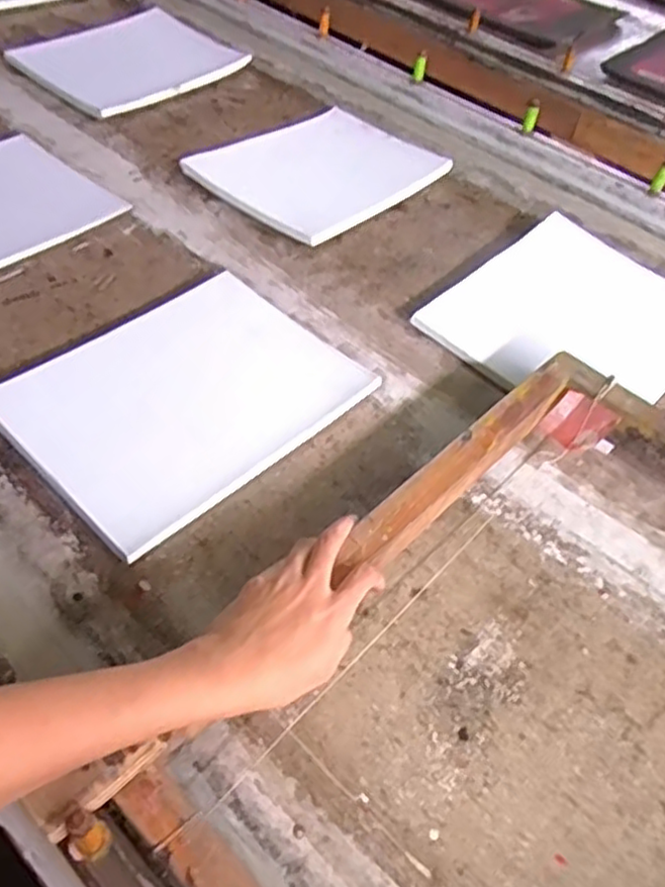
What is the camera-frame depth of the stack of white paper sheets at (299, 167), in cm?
89.0
